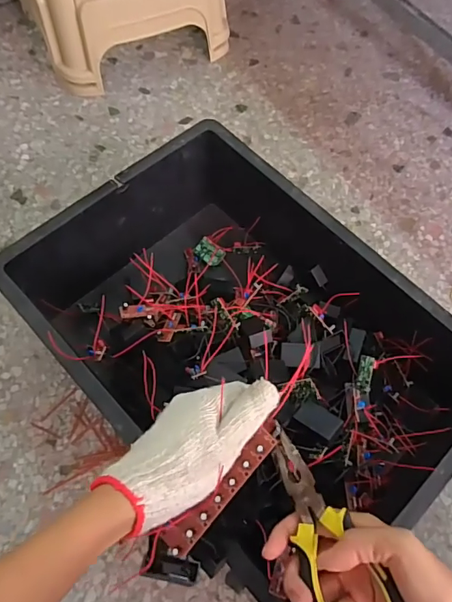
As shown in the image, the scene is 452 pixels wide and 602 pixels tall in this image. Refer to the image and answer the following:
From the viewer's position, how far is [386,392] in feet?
1.87

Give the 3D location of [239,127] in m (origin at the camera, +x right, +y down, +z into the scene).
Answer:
(0.027, -0.332, 0.875)

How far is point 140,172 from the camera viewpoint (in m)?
0.61

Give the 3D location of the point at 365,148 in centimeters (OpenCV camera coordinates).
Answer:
(26.9, -29.2, 86.5)

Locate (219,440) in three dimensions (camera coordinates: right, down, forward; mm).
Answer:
(-5, 100, 324)

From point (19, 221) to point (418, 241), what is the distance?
0.68 m

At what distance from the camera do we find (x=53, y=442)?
619mm

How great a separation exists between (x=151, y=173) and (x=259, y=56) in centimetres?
52.1

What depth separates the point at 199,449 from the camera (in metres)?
0.32

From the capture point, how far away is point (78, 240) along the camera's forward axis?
603 mm

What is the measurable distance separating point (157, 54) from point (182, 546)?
3.140 ft

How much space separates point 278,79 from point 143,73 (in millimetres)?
277

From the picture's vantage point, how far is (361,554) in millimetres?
294

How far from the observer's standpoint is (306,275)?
0.65m

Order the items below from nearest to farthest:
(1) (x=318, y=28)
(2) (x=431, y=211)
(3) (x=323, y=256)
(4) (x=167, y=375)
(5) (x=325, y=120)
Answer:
1. (4) (x=167, y=375)
2. (3) (x=323, y=256)
3. (2) (x=431, y=211)
4. (5) (x=325, y=120)
5. (1) (x=318, y=28)

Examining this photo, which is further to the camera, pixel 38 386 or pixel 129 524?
pixel 38 386

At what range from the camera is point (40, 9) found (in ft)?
2.68

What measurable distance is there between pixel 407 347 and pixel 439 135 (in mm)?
524

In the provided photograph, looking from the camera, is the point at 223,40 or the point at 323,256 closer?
the point at 323,256

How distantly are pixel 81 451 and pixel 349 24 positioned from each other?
1.04m

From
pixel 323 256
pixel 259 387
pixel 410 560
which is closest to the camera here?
pixel 410 560

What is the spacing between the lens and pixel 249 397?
348 mm

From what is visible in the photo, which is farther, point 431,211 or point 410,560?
point 431,211
